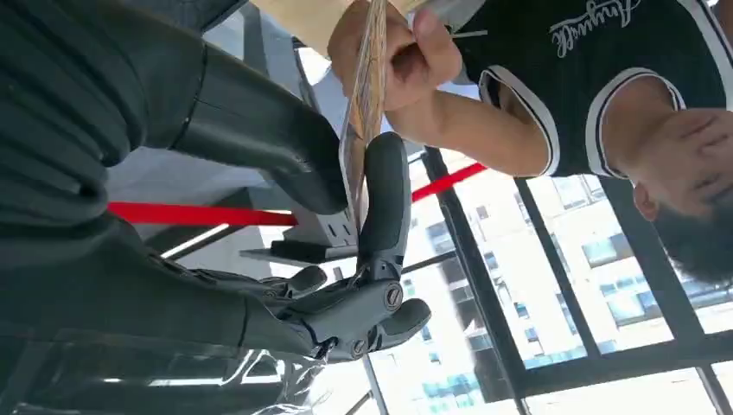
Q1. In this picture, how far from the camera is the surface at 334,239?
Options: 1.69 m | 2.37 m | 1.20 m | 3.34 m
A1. 1.20 m

